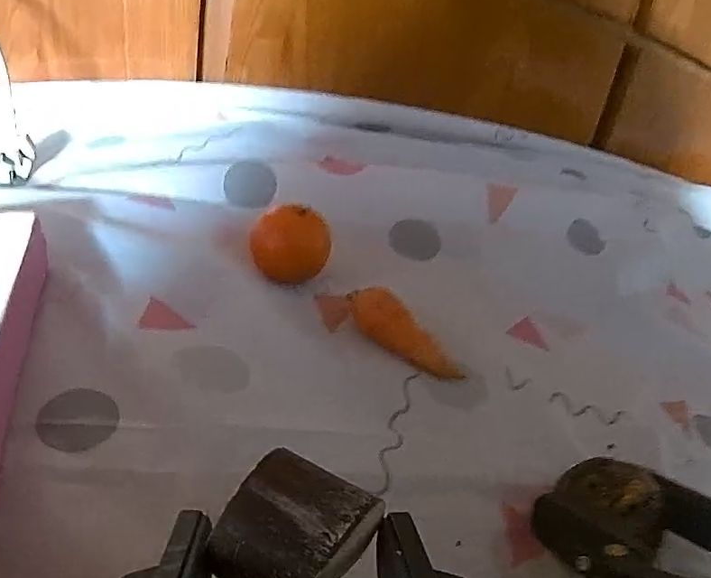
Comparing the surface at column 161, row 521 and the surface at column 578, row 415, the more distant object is the surface at column 578, row 415.
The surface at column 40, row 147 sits 347 millimetres from the camera.
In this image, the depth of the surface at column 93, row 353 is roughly 195 millimetres.
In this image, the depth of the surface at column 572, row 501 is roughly 170 millimetres.
